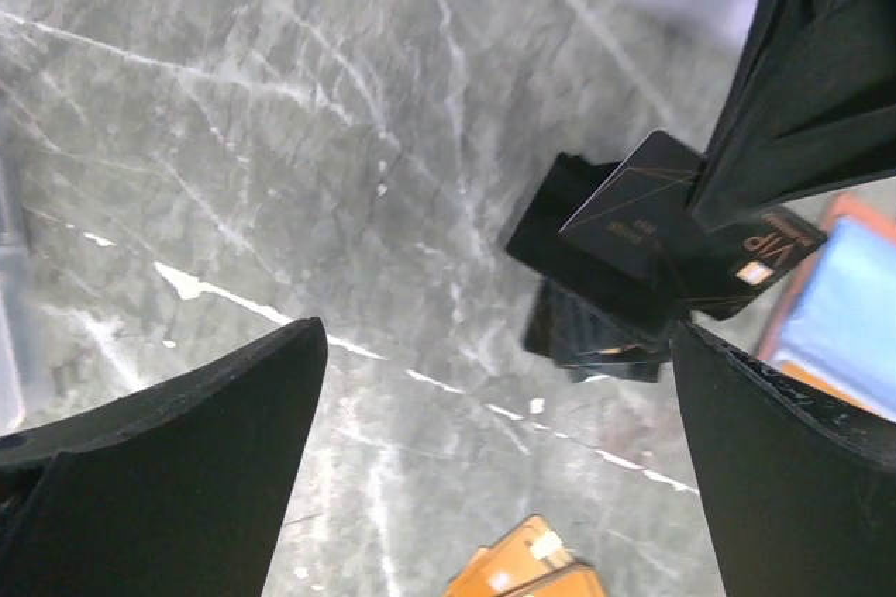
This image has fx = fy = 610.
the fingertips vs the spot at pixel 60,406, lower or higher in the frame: Higher.
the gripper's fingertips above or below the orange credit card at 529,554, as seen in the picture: Above.
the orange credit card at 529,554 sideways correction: Right: 10 millimeters.
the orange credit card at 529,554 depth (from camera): 286 millimeters.
